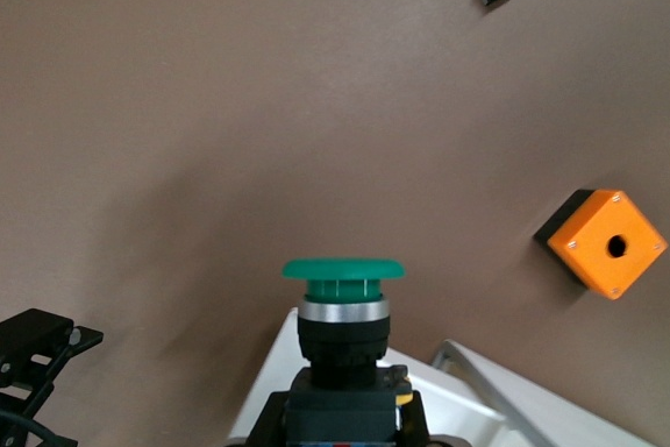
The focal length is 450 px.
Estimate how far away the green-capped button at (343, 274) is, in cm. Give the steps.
Actual span ~ 1.3 cm
Opposite edges: (343, 259), (343, 303)
Span in pixels = 303 - 259 = 44 px
Distance from the camera = focal length * actual span / span in pixels = 450 * 1.3 / 44 = 13.3 cm
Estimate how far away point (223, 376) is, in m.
0.443
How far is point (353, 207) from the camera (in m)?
0.434
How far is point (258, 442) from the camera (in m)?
0.124
